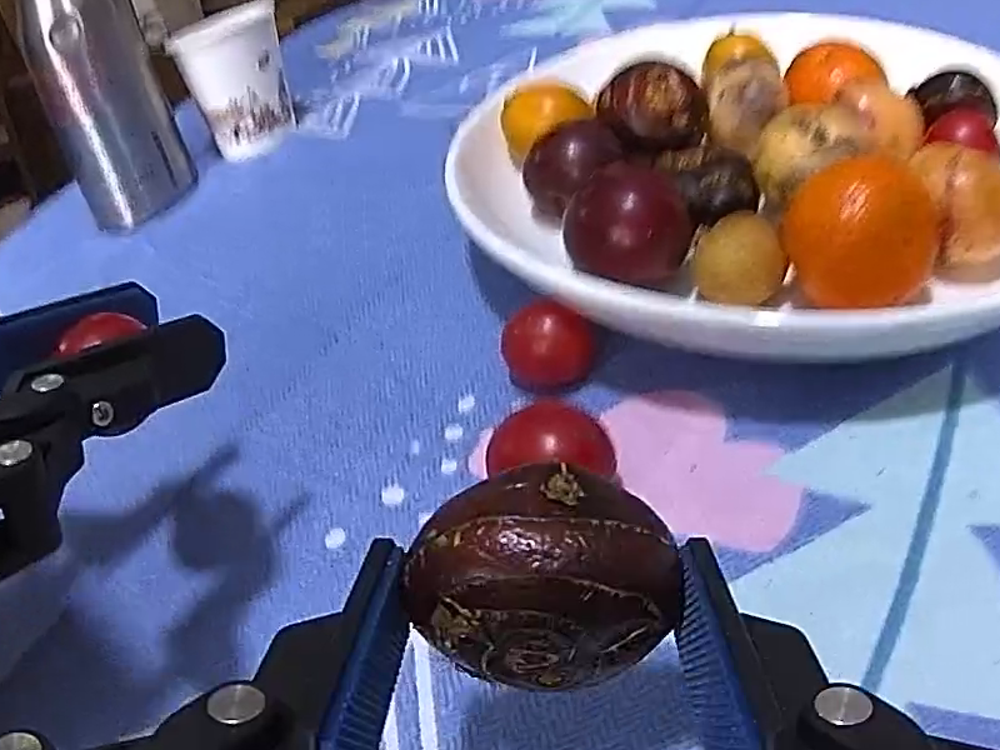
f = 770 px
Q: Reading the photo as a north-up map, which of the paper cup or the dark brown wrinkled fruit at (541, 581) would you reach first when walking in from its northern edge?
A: The paper cup
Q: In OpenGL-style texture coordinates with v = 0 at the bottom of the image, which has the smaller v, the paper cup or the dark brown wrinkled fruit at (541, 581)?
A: The dark brown wrinkled fruit
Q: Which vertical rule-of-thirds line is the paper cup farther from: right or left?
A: Right
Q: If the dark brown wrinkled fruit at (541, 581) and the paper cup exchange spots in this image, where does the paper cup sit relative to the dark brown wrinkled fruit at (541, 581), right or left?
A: Right
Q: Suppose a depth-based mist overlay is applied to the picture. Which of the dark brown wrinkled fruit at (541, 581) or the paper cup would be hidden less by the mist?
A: The dark brown wrinkled fruit
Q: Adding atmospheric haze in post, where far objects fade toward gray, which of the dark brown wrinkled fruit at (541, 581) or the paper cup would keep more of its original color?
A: The dark brown wrinkled fruit
